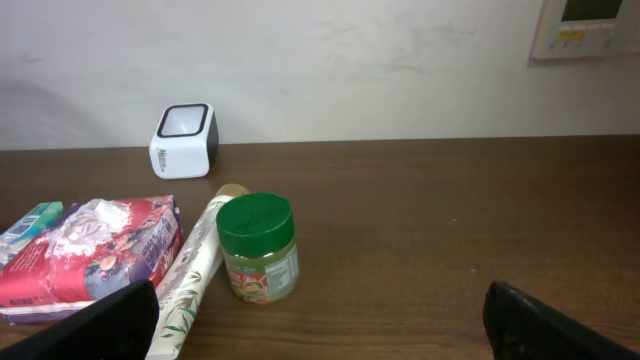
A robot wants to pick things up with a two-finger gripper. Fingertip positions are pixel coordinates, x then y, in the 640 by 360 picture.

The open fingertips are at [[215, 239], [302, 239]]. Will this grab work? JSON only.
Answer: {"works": true}

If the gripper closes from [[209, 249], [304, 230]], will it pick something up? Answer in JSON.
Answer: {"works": true}

